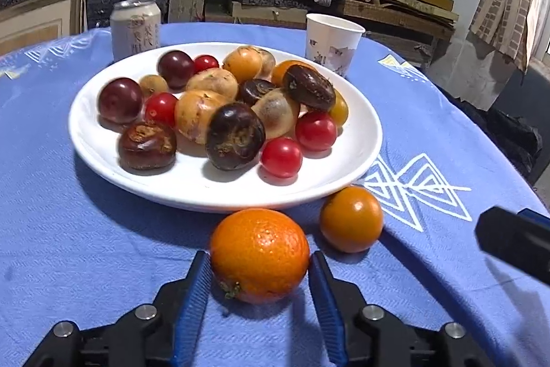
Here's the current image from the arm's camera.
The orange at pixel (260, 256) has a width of 4.3 centimetres.
